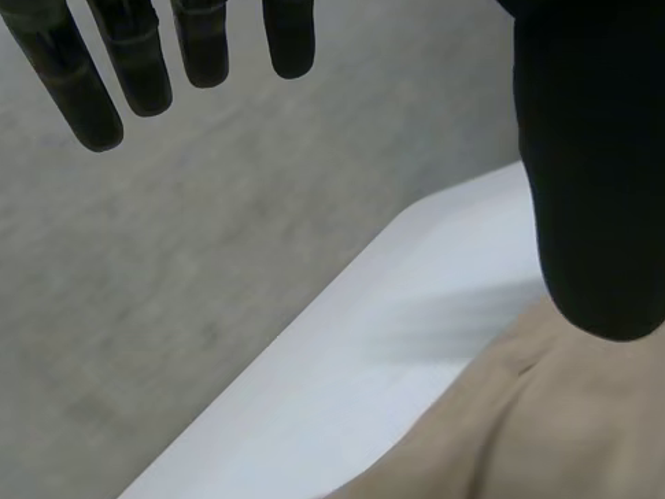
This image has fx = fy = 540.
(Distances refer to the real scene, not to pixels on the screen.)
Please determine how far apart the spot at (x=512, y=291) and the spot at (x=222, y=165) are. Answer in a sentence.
The distance of the spot at (x=512, y=291) from the spot at (x=222, y=165) is about 0.487 metres.
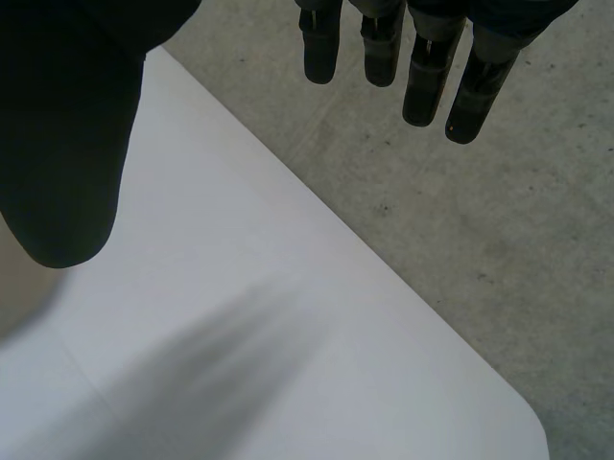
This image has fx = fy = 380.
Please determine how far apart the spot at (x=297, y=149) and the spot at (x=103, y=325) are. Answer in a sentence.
The distance of the spot at (x=297, y=149) from the spot at (x=103, y=325) is about 0.533 metres.
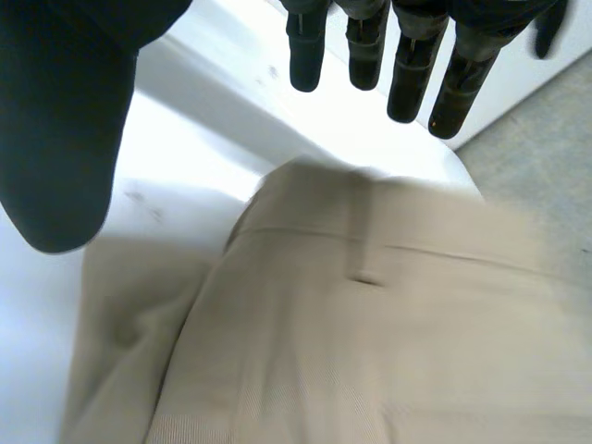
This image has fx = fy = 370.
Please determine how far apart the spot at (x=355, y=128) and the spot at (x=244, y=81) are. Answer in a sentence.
The distance of the spot at (x=355, y=128) from the spot at (x=244, y=81) is about 0.187 metres.
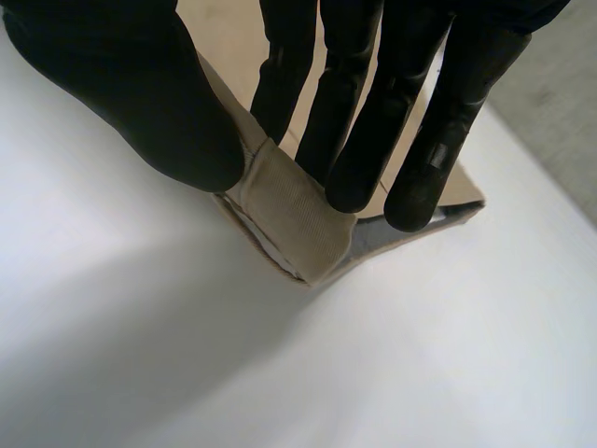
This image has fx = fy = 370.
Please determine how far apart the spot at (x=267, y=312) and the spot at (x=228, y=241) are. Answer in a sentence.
The distance of the spot at (x=267, y=312) from the spot at (x=228, y=241) is about 0.050 metres.
